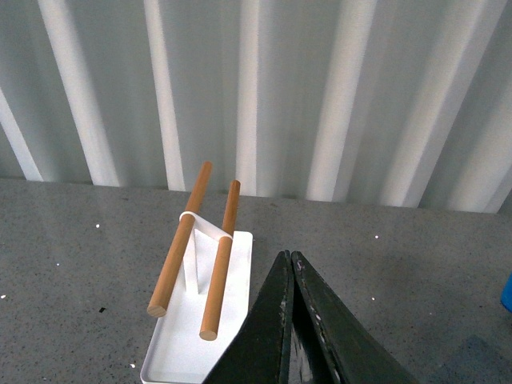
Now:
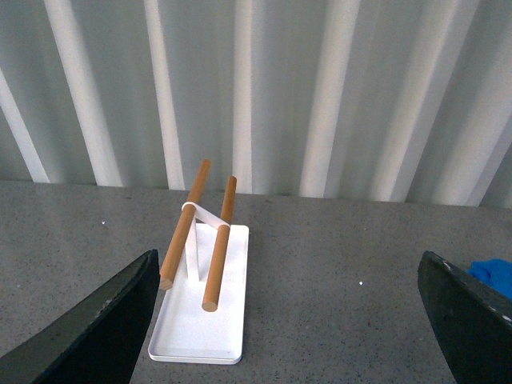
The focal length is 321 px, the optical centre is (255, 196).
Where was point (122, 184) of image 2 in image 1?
[118, 183]
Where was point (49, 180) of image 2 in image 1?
[42, 178]
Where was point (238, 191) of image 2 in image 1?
[241, 194]
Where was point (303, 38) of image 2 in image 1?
[315, 30]
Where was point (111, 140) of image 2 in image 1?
[107, 138]
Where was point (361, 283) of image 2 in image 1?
[373, 299]
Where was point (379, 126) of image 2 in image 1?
[394, 126]
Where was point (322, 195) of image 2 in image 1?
[330, 199]
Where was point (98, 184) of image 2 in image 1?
[94, 183]
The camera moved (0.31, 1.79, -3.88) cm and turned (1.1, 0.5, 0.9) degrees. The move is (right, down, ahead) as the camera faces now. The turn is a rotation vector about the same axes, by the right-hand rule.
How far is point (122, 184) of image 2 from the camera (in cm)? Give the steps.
In image 1: (118, 183)
Lens distortion: small
Corrected for the turn = (118, 183) rotated by (-1.1, -0.5, -0.9) degrees = (115, 191)
Disparity in x = 115 - 122 = -7 px, too small to triangulate
Depth ≈ 68.7 cm
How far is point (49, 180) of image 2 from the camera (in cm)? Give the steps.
In image 1: (42, 178)
Lens distortion: small
Corrected for the turn = (42, 178) rotated by (-1.1, -0.5, -0.9) degrees = (38, 187)
Disparity in x = 38 - 49 = -11 px
Pixels from centre = 38 - 255 = -217 px
Depth = (focal length * move right - pixels from centre * move ahead) / disparity = (321 * 0.31 - (-217) * (-3.88)) / (-11) = (99.51 - 841.96) / (-11) = -742.45 / (-11) = 67.5 cm
